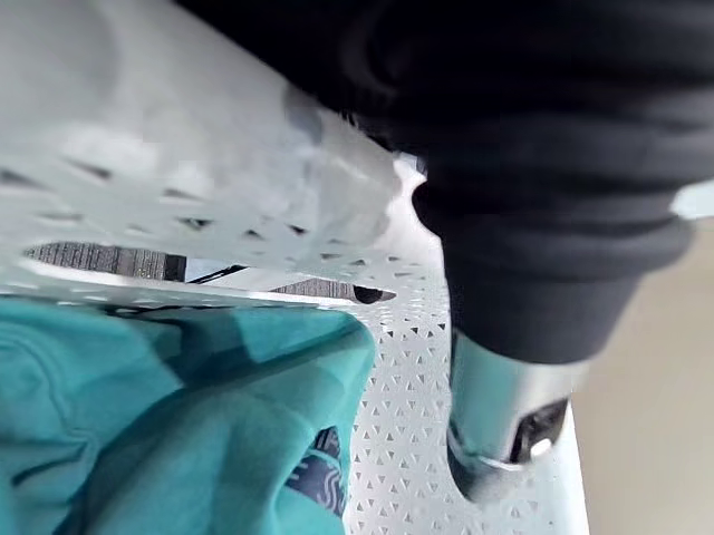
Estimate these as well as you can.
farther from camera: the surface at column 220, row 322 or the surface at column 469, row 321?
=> The surface at column 220, row 322.
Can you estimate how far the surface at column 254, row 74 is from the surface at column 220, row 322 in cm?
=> 10.1 centimetres.
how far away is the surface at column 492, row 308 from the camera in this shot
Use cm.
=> 6.7 centimetres.
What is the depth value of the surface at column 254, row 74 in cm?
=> 5.0 centimetres.
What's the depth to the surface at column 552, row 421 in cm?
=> 8.3 centimetres.
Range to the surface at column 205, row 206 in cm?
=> 6.1 centimetres.
